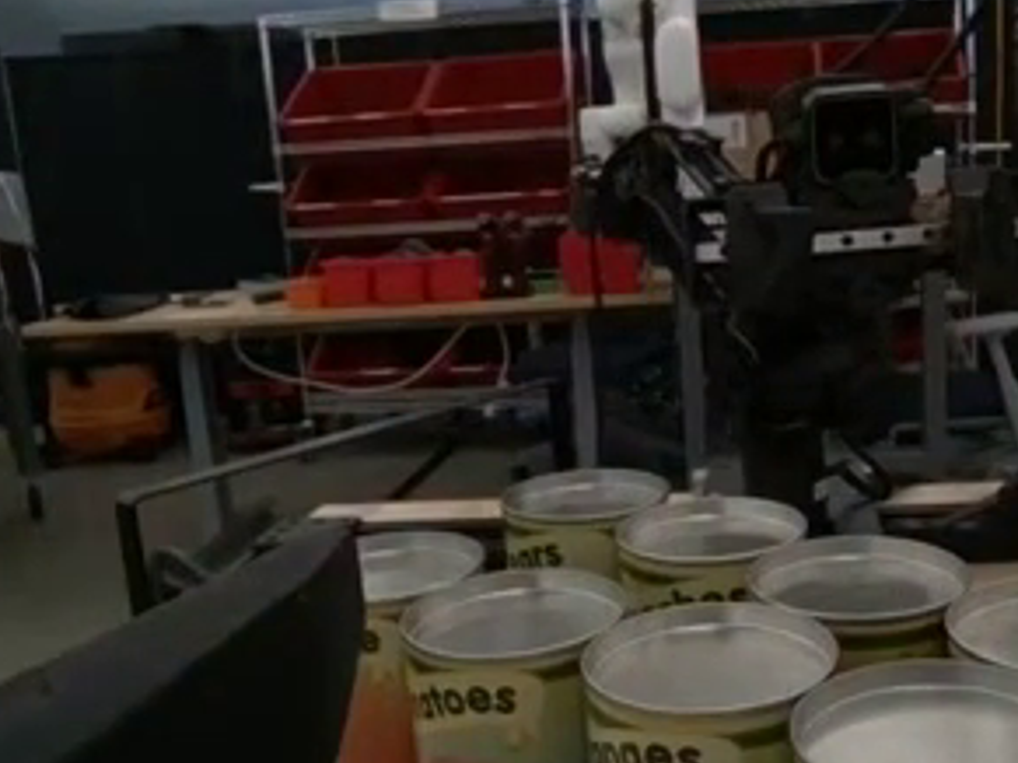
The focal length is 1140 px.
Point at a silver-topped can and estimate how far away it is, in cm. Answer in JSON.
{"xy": [872, 586], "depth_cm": 33.1}
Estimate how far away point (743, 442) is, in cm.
72.7
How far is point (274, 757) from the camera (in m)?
0.086
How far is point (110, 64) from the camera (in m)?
4.177
